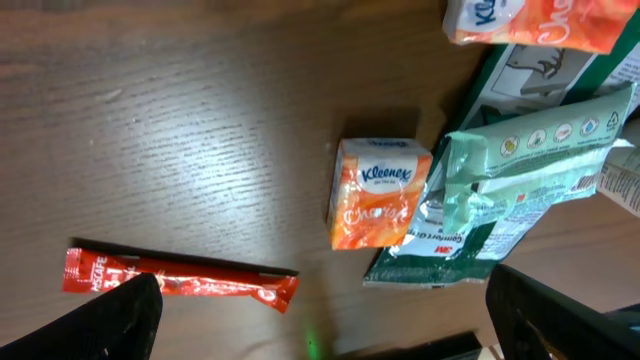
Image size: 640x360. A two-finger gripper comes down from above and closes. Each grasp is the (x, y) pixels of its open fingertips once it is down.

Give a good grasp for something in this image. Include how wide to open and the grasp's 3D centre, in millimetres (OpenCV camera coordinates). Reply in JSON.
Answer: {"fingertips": [[201, 300], [207, 252]], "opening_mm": 54, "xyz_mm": [-83, 73, 238]}

